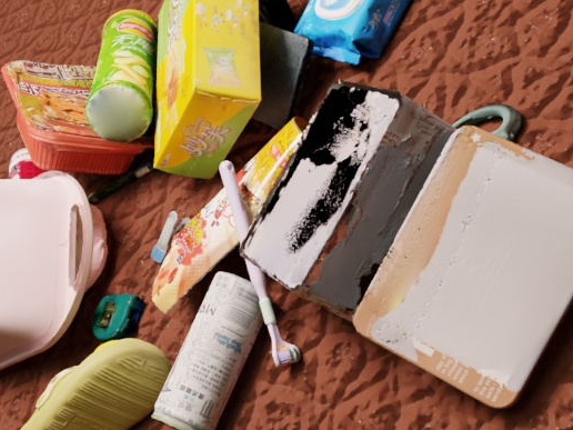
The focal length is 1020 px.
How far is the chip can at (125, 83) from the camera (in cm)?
115.4
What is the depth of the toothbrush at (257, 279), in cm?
89.6
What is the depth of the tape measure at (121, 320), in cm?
106.4
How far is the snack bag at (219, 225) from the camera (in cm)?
97.0
